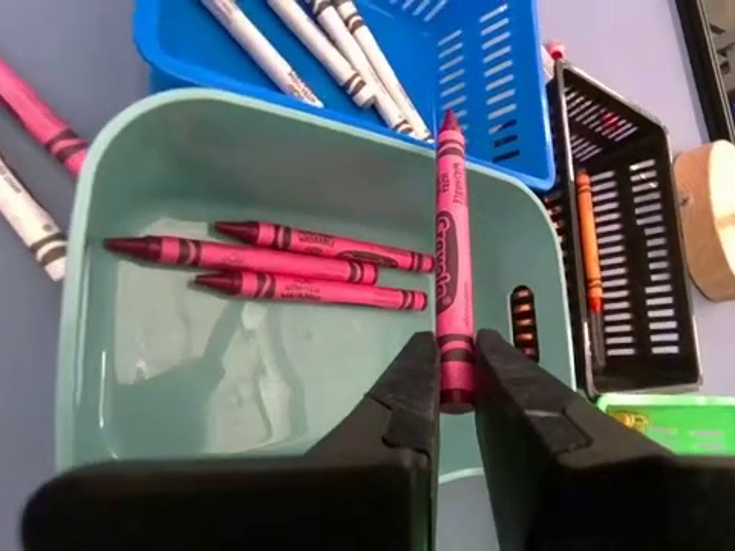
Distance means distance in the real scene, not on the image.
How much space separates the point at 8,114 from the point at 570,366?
19.3 centimetres

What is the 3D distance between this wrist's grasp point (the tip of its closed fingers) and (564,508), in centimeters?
5.1

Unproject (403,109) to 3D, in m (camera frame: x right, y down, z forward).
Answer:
(0.016, -0.074, 0.220)

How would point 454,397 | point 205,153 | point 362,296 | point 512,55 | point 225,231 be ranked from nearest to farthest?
point 454,397 → point 205,153 → point 225,231 → point 362,296 → point 512,55

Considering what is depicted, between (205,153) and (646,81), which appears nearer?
(205,153)

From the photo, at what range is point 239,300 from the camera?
0.172 meters

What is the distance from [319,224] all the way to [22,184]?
89mm

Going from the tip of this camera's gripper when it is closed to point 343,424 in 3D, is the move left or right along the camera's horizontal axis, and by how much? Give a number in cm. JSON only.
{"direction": "left", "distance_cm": 2.4}

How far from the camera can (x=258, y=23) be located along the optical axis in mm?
195

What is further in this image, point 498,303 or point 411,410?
point 498,303

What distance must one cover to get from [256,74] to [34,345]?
11.5 centimetres

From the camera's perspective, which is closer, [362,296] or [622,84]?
[362,296]

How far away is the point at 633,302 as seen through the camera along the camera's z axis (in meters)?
0.278

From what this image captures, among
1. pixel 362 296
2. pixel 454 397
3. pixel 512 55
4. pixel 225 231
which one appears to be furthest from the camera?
pixel 512 55

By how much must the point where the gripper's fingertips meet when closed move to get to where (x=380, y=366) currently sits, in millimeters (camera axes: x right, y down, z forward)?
(-15, 18, 91)

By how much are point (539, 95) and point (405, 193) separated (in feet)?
0.253

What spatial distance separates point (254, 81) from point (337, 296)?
3.32 inches

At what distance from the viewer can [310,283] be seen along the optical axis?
0.181 meters

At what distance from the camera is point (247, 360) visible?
6.68 inches

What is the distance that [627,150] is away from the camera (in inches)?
11.40

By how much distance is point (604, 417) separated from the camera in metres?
0.065

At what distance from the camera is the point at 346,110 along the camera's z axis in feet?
0.683

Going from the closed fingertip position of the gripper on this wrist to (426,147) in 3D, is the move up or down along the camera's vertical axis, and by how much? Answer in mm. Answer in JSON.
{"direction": "up", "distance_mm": 58}

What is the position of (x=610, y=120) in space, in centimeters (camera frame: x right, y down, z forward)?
(13.5, -8.6, 26.4)

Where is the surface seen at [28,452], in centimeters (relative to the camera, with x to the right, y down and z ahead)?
(-8.8, 4.6, 13.7)

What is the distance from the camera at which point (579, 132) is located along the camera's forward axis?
0.271 metres
